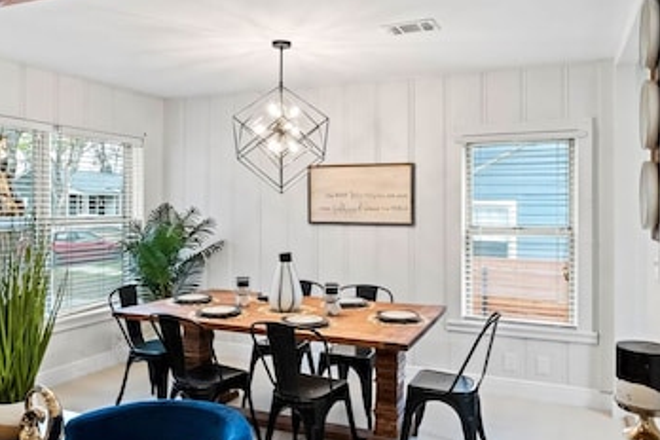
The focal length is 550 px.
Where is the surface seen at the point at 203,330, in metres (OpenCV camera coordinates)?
(-0.88, 0.78, 3.79)

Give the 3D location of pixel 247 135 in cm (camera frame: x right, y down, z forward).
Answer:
(-81, -82, 537)

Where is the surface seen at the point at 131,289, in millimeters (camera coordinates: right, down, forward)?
(-1587, 556, 4354)

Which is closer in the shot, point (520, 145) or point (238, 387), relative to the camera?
point (238, 387)

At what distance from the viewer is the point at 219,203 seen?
18.2 feet

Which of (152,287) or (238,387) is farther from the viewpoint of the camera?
(152,287)

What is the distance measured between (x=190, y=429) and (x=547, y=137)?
352 cm

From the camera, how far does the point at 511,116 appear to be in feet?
14.5

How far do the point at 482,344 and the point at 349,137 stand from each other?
7.02 feet

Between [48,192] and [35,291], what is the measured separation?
2979 millimetres

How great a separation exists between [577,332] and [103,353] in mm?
4137

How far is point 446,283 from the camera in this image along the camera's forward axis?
4632 mm

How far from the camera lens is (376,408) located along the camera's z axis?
325 cm

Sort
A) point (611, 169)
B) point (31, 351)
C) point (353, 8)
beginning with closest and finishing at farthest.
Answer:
point (31, 351)
point (353, 8)
point (611, 169)

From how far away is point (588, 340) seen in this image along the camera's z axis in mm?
4149

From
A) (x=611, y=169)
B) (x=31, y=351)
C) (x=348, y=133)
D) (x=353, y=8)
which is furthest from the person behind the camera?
(x=348, y=133)

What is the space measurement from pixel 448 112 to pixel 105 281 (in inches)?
138

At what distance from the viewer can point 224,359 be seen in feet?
17.7

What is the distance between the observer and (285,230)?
5.26 m

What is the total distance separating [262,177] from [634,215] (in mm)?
3208

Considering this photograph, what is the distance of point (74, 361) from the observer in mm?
4761

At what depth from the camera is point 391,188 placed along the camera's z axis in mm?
4818
